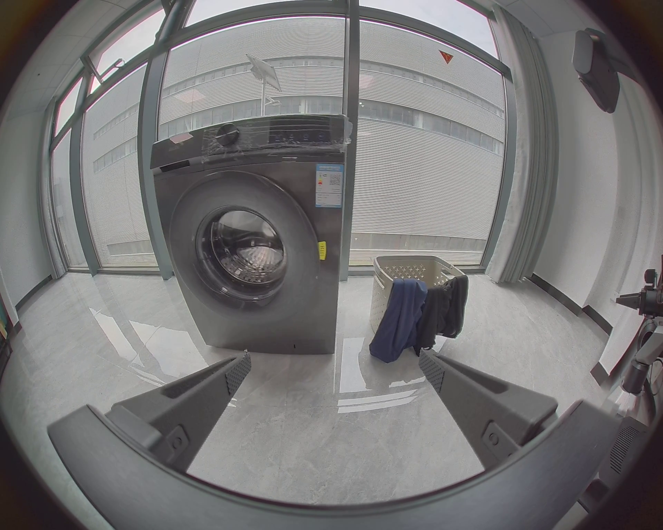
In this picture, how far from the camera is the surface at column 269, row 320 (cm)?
60.5 cm
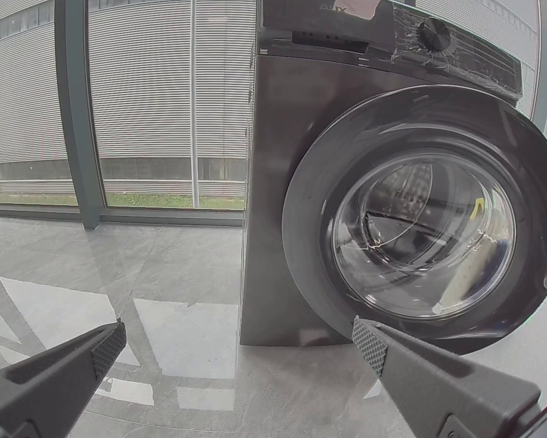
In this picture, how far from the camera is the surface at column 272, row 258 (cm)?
49.5 cm
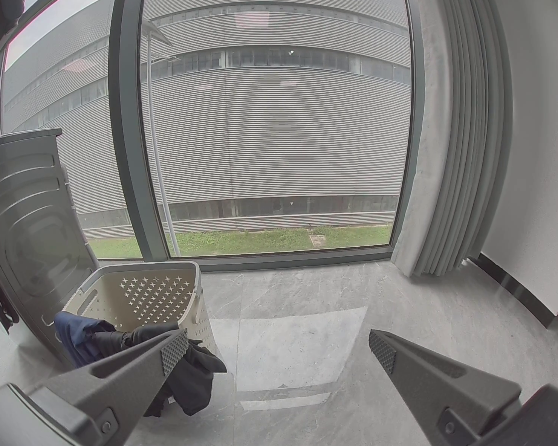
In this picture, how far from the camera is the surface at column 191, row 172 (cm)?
92.2 cm
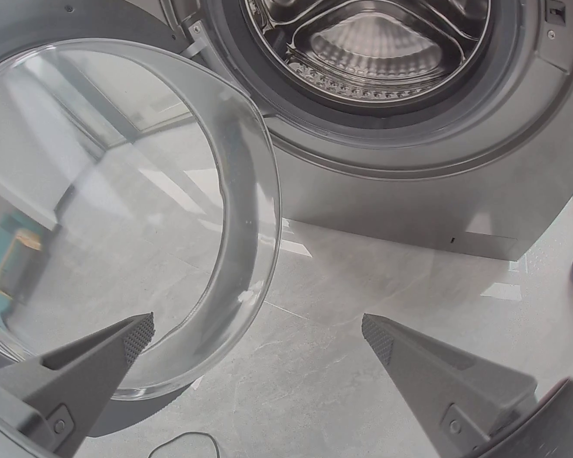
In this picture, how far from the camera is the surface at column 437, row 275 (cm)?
44.4 cm
